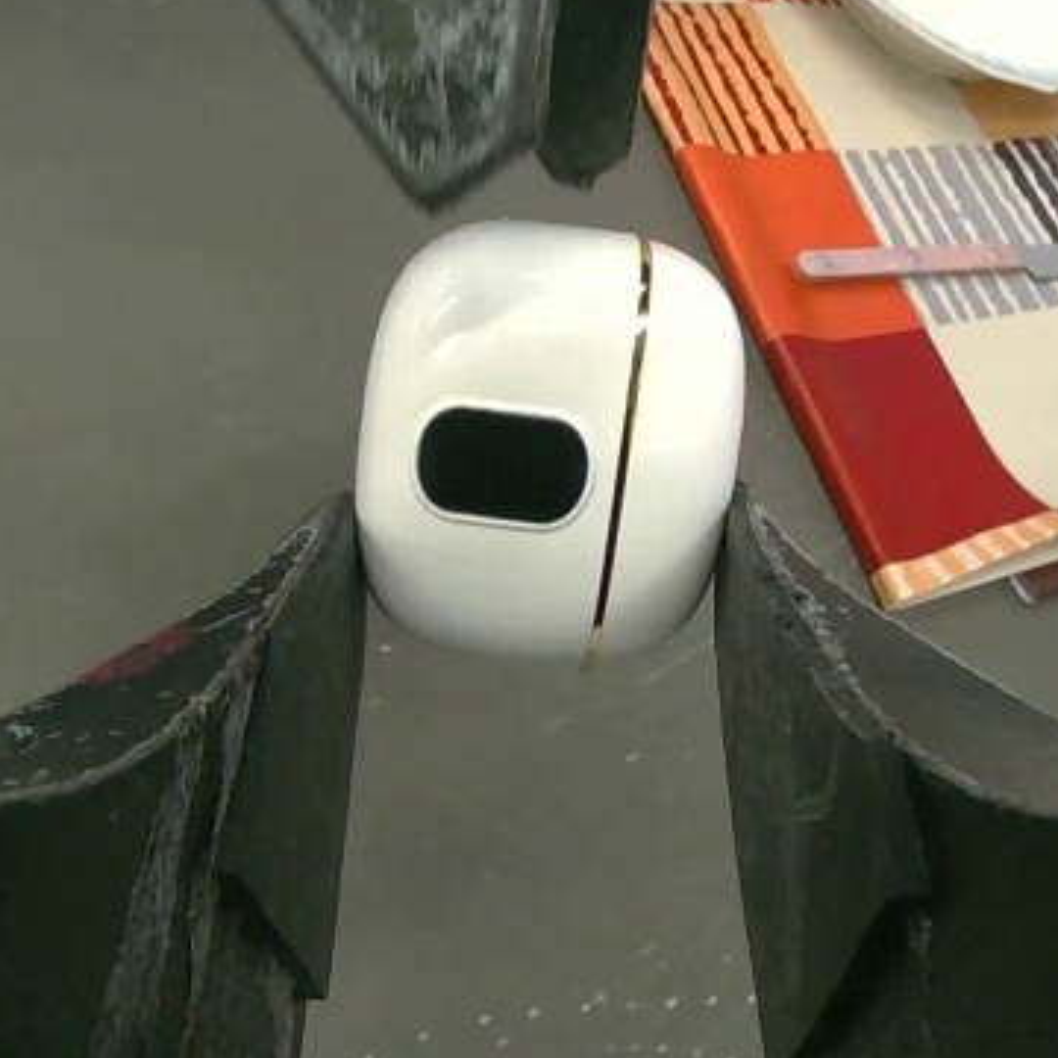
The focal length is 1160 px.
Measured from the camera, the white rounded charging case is 5 inches away.
